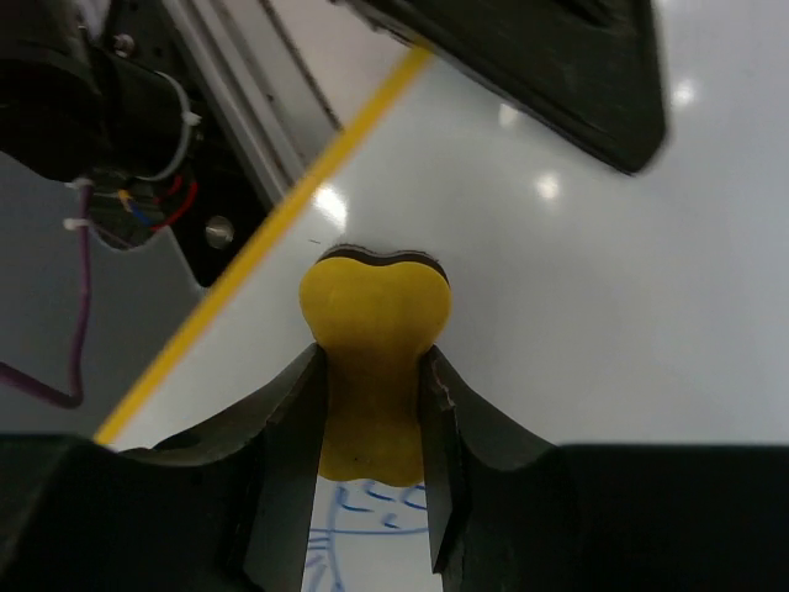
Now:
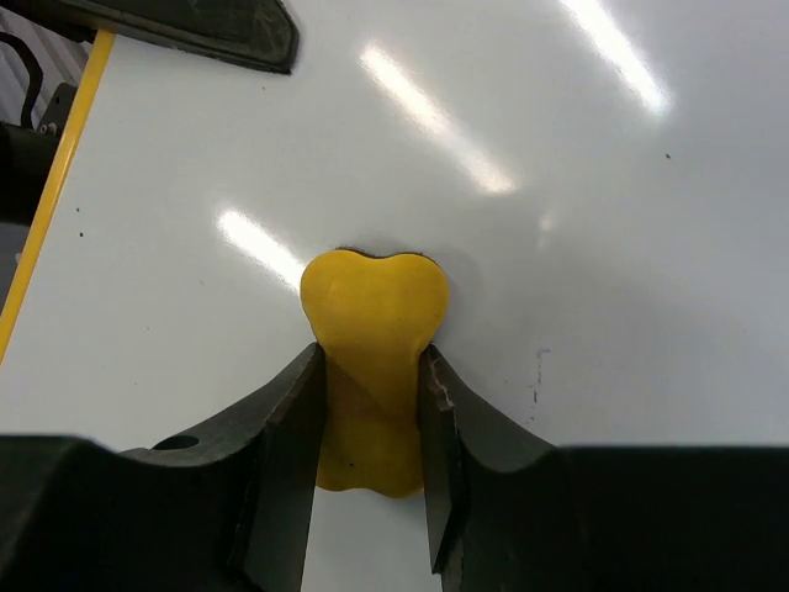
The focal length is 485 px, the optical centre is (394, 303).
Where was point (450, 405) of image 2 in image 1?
on the gripper
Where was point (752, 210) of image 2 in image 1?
out of view
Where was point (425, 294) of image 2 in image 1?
moved
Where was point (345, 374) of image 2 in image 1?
moved
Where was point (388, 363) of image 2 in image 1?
moved
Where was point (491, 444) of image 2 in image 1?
on the gripper
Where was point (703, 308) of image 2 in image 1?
out of view
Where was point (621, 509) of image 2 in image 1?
on the gripper
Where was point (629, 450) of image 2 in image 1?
on the gripper
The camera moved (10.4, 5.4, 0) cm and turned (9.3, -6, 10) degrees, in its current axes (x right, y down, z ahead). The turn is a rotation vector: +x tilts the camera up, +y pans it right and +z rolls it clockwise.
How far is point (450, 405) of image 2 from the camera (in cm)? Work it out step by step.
Same point in image 1: it moves with the camera, so can't triangulate
Depth ≈ 9.6 cm
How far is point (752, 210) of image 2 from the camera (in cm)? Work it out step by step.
Same point in image 1: out of view, so can't triangulate
Depth ≈ 12.9 cm
